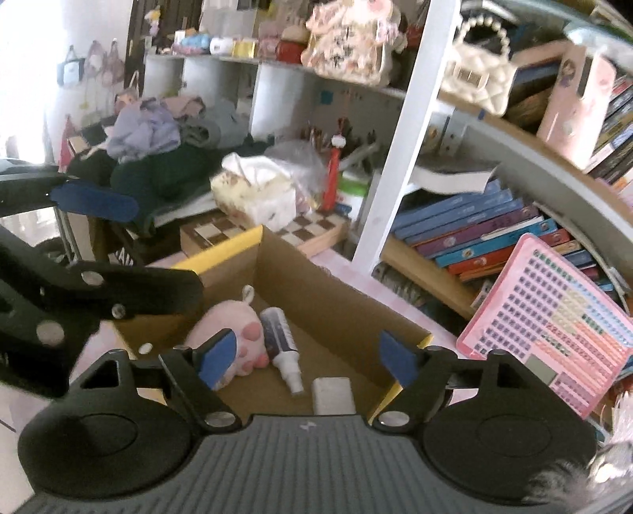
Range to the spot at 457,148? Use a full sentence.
From the lens, the spot at 457,148 is about 58.2 centimetres away.

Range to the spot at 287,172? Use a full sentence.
From the lens, the spot at 287,172 is about 50.0 centimetres away.

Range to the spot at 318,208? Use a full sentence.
From the lens, the spot at 318,208 is about 57.1 centimetres away.

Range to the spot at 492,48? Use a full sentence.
From the lens, the spot at 492,48 is about 27.8 centimetres away.

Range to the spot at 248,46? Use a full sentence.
From the lens, the spot at 248,46 is about 61.1 centimetres away.

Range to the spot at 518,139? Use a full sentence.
From the lens, the spot at 518,139 is about 29.9 centimetres away.

